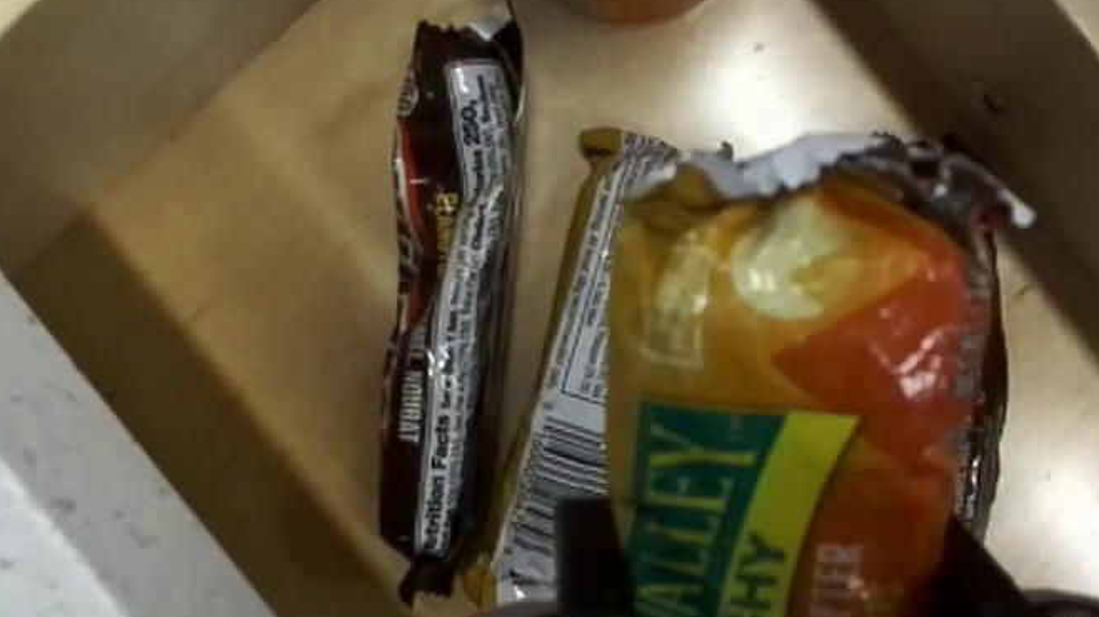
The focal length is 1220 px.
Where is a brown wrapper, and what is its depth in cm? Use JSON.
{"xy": [461, 99], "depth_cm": 27.0}
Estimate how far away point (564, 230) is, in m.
0.299
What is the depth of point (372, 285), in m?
0.308
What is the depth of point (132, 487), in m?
0.185
